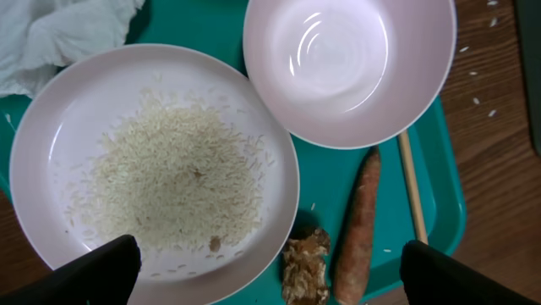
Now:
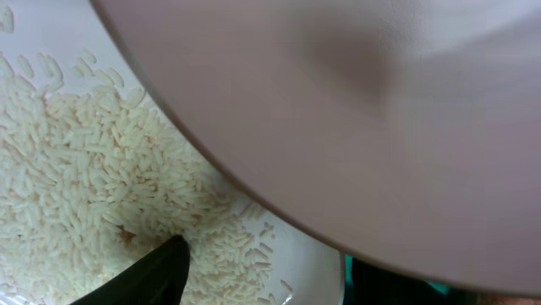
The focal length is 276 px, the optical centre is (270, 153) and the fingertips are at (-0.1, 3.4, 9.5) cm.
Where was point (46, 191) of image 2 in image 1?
[161, 152]
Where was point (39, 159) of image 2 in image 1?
[159, 137]
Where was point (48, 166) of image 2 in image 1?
[164, 140]
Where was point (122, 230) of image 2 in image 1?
[196, 171]
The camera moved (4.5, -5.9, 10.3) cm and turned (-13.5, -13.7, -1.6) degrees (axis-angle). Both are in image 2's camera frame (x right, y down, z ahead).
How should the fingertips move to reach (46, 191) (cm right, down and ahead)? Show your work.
Match in image 1: (161, 152)
Lens distortion: small
With the camera's turn undone = (161, 152) rotated by (13.5, 13.7, 1.6) degrees = (231, 85)
Disparity in x = 231 - 46 = 185 px
Pixels from centre = 231 - 270 = -39 px
Depth = (focal length * move right - pixels from centre * move ahead) / disparity = (276 * 4.5 - (-39) * 10.3) / 185 = (1242 - (-401.7)) / 185 = 1643.7 / 185 = 8.9 cm
Right of the camera = (x - centre x) * depth / focal length = (46 - 270) * 8.9 / 276 = -7.2 cm
Down from the camera = (y - centre y) * depth / focal length = (191 - 153) * 8.9 / 276 = 1.2 cm
From the fingertips = (right, down, depth) - fingertips = (-7.2, 1.2, 8.9) - (-0.1, 3.4, 9.5) = (-7.1, -2.2, -0.6) cm
Is that point where the fingertips would close? no
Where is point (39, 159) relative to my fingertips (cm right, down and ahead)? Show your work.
Match in image 1: (159, 137)
Lens distortion: small
With the camera's turn undone = (159, 137) rotated by (13.5, 13.7, 1.6) degrees = (229, 70)
Disparity in x = 229 - 39 = 190 px
Pixels from centre = 229 - 270 = -41 px
Depth = (focal length * move right - pixels from centre * move ahead) / disparity = (276 * 4.5 - (-41) * 10.3) / 190 = (1242 - (-422.3)) / 190 = 1664.3 / 190 = 8.8 cm
Right of the camera ~ -7.6 cm
Down from the camera ~ 0.2 cm
From the fingertips = (right, down, depth) - fingertips = (-7.6, 0.2, 8.8) - (-0.1, 3.4, 9.5) = (-7.5, -3.2, -0.7) cm
Is that point where the fingertips would close? no
